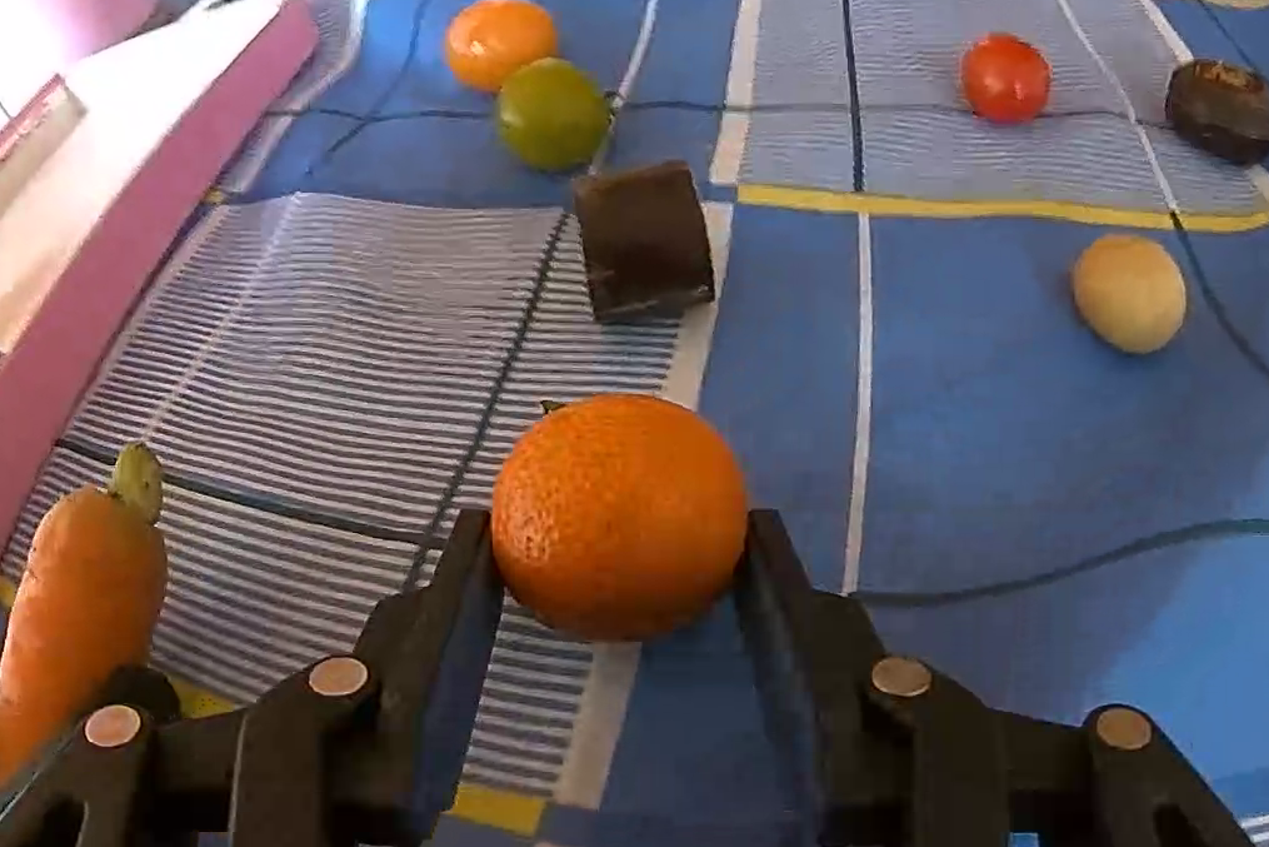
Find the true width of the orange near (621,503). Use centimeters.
approx. 3.7 cm
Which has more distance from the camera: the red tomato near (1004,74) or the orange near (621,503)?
the red tomato
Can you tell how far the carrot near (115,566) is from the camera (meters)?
approx. 0.112 m
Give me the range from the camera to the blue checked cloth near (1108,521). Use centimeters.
approx. 12.0 cm
